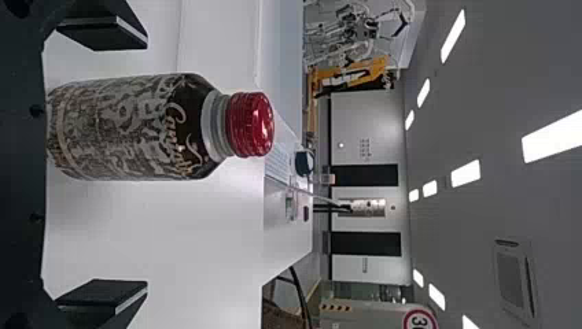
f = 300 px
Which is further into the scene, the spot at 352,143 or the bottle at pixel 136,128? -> The spot at 352,143.
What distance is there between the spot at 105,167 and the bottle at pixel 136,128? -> 4 cm.
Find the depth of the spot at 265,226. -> 98 cm.
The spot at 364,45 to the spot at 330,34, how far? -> 95 cm.
